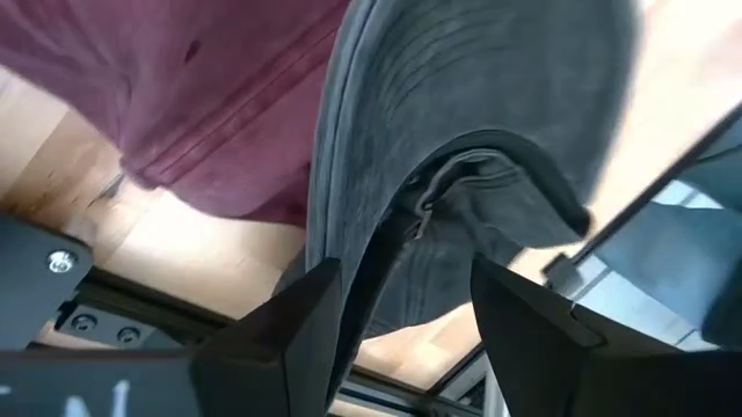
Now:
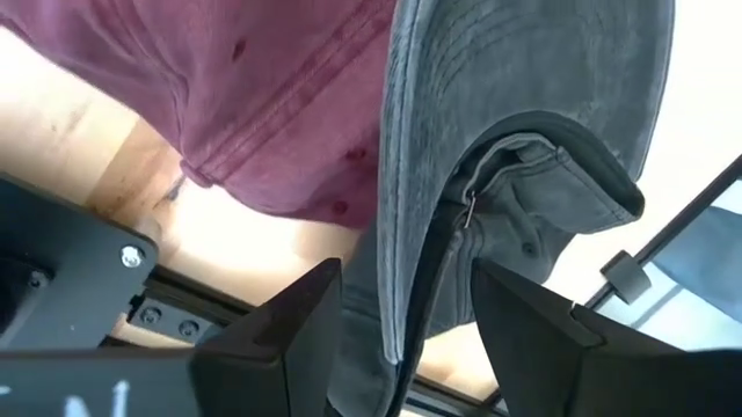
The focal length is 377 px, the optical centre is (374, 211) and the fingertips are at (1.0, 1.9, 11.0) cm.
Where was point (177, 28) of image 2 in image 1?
[120, 26]
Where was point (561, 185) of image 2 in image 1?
[517, 202]
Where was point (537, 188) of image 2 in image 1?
[493, 201]
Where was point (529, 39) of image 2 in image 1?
[494, 60]
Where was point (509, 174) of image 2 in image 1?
[467, 184]
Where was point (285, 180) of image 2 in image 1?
[239, 185]
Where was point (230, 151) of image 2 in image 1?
[178, 155]
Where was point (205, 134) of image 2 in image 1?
[150, 136]
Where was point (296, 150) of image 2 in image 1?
[252, 155]
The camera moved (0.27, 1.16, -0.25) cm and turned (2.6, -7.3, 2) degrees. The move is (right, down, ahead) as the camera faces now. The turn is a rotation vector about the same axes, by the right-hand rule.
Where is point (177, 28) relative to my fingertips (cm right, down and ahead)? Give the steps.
In image 1: (120, 26)
Lens distortion: small
Without the rotation = (120, 26) rotated by (-2.6, 7.3, -2) degrees = (183, 66)
Parallax in y = 66 - 28 = 38 px
Pixels from centre = 66 - 211 = -145 px
Depth = (focal length * move down - pixels from centre * move ahead) / parallax = (377 * 1.16 - (-145) * (-0.25)) / 38 = (437.32 - 36.25) / 38 = 401.07 / 38 = 10.6 cm
Right of the camera = (x - centre x) * depth / focal length = (177 - 374) * 10.6 / 377 = -5.5 cm
Down from the camera = (y - centre y) * depth / focal length = (28 - 211) * 10.6 / 377 = -5.1 cm
Offset = (right, down, depth) - fingertips = (-5.5, -5.1, 10.6) - (1.0, 1.9, 11.0) = (-6.5, -7.0, -0.4) cm
Between the fingers? no
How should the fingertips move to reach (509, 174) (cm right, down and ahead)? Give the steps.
In image 1: (467, 184)
Lens distortion: small
Without the rotation = (467, 184) rotated by (-2.6, 7.3, -2) degrees = (519, 196)
Parallax in y = 196 - 174 = 22 px
Pixels from centre = 196 - 211 = -15 px
Depth = (focal length * move down - pixels from centre * move ahead) / parallax = (377 * 1.16 - (-15) * (-0.25)) / 22 = (437.32 - 3.75) / 22 = 433.57 / 22 = 19.7 cm
Right of the camera = (x - centre x) * depth / focal length = (509 - 374) * 19.7 / 377 = 7.1 cm
Down from the camera = (y - centre y) * depth / focal length = (174 - 211) * 19.7 / 377 = -1.9 cm
Offset = (right, down, depth) - fingertips = (7.1, -1.9, 19.7) - (1.0, 1.9, 11.0) = (6.1, -3.8, 8.7) cm
Between the fingers? no
